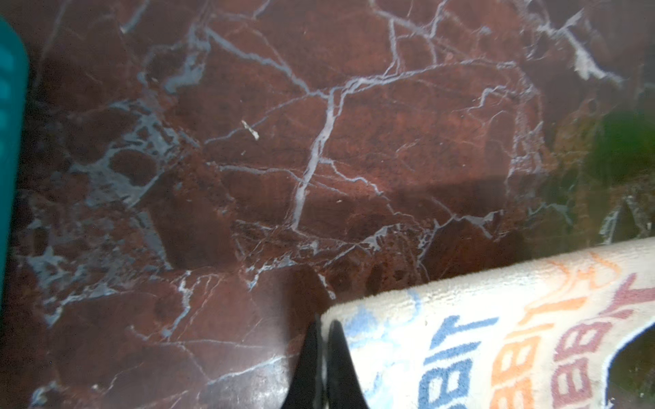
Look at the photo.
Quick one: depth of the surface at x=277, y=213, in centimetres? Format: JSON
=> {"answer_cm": 13.3}
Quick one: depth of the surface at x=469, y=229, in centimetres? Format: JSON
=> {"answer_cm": 16.8}
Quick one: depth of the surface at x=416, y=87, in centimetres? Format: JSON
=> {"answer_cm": 15.5}
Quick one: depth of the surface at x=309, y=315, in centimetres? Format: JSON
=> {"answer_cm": 13.9}
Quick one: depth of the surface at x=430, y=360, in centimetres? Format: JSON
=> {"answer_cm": 12.6}
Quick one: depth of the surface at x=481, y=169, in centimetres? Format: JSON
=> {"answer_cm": 17.0}
